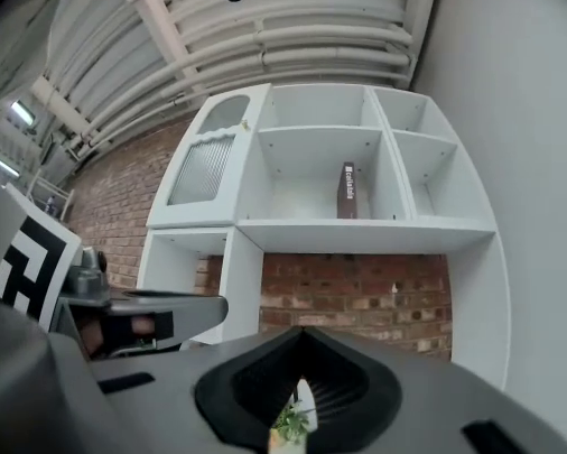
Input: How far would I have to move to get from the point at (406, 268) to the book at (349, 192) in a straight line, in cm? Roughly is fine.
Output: 39 cm
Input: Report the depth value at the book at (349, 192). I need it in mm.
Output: 458 mm
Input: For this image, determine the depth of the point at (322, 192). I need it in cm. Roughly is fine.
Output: 66 cm
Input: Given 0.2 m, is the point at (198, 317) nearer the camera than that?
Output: yep
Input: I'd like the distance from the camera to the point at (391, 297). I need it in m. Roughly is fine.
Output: 0.51 m
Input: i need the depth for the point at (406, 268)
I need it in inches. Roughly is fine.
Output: 21 in
